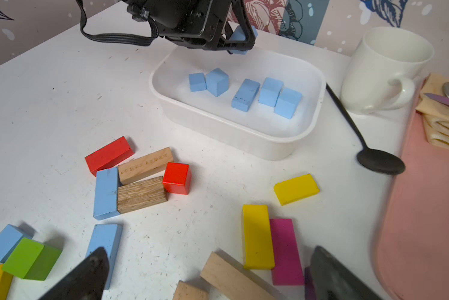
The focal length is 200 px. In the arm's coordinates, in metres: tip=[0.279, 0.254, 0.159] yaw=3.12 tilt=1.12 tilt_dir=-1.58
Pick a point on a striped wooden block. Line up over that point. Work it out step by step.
Striped wooden block: pixel (140, 194)
Going straight down, the gripper lands at: (213, 285)
Offset right in the image ≈ -0.092 m
Offset up in the image ≈ 0.089 m
Image right, in the arm's axes = (cos(yaw), sin(yaw)) = (cos(3.12), sin(3.12)) = (-1.000, 0.022)
Image up, in the arm's axes = (-sin(yaw), cos(yaw)) = (-0.022, -1.000)
Move = offset right × image right + offset up × image up = -0.092 × (-1.000, 0.022) + 0.089 × (-0.022, -1.000) = (0.090, -0.091) m
Target = tip + move = (0.279, 0.254) + (0.090, -0.091) = (0.369, 0.163) m
Distance to move = √(0.090² + (-0.091)²) = 0.128 m
Already lined up (within 0.02 m)? 0.128 ≥ 0.02, so no
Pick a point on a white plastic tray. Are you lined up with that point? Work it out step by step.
White plastic tray: pixel (235, 134)
Going straight down, the gripper lands at: (213, 285)
Offset right in the image ≈ 0.030 m
Offset up in the image ≈ 0.152 m
Image right, in the arm's axes = (cos(yaw), sin(yaw)) = (cos(3.12), sin(3.12)) = (-1.000, 0.022)
Image up, in the arm's axes = (-sin(yaw), cos(yaw)) = (-0.022, -1.000)
Move = offset right × image right + offset up × image up = 0.030 × (-1.000, 0.022) + 0.152 × (-0.022, -1.000) = (-0.033, -0.151) m
Target = tip + move = (0.279, 0.254) + (-0.033, -0.151) = (0.246, 0.103) m
Distance to move = √((-0.033)² + (-0.151)²) = 0.155 m
Lined up (within 0.02 m)? 0.155 ≥ 0.02, so no
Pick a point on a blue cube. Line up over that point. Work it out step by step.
Blue cube: pixel (5, 242)
Going straight down, the gripper lands at: (213, 285)
Offset right in the image ≈ -0.237 m
Offset up in the image ≈ 0.035 m
Image right, in the arm's axes = (cos(yaw), sin(yaw)) = (cos(3.12), sin(3.12)) = (-1.000, 0.022)
Image up, in the arm's axes = (-sin(yaw), cos(yaw)) = (-0.022, -1.000)
Move = offset right × image right + offset up × image up = -0.237 × (-1.000, 0.022) + 0.035 × (-0.022, -1.000) = (0.236, -0.040) m
Target = tip + move = (0.279, 0.254) + (0.236, -0.040) = (0.515, 0.214) m
Distance to move = √(0.236² + (-0.040)²) = 0.239 m
Already lined up (within 0.02 m)? 0.239 ≥ 0.02, so no
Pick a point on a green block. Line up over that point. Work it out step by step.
Green block: pixel (31, 258)
Going straight down, the gripper lands at: (213, 285)
Offset right in the image ≈ -0.186 m
Offset up in the image ≈ 0.018 m
Image right, in the arm's axes = (cos(yaw), sin(yaw)) = (cos(3.12), sin(3.12)) = (-1.000, 0.022)
Image up, in the arm's axes = (-sin(yaw), cos(yaw)) = (-0.022, -1.000)
Move = offset right × image right + offset up × image up = -0.186 × (-1.000, 0.022) + 0.018 × (-0.022, -1.000) = (0.186, -0.022) m
Target = tip + move = (0.279, 0.254) + (0.186, -0.022) = (0.465, 0.232) m
Distance to move = √(0.186² + (-0.022)²) = 0.187 m
Already lined up (within 0.02 m)? 0.187 ≥ 0.02, so no
